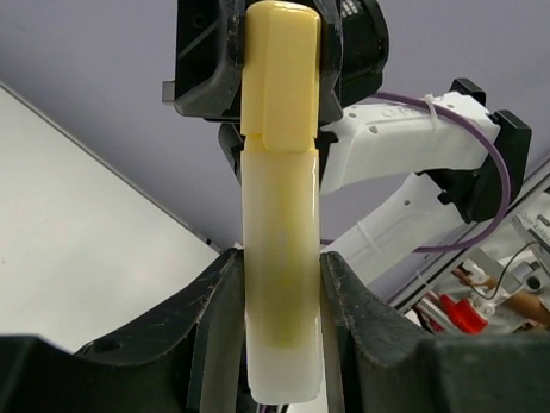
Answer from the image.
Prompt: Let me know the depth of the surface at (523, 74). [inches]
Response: 28.1 in

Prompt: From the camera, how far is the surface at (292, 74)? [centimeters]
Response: 13.3 cm

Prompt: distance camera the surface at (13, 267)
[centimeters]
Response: 47.7 cm

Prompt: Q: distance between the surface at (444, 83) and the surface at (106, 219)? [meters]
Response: 0.547 m

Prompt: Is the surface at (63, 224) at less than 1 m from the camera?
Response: yes

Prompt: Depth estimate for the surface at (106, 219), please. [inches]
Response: 25.4 in

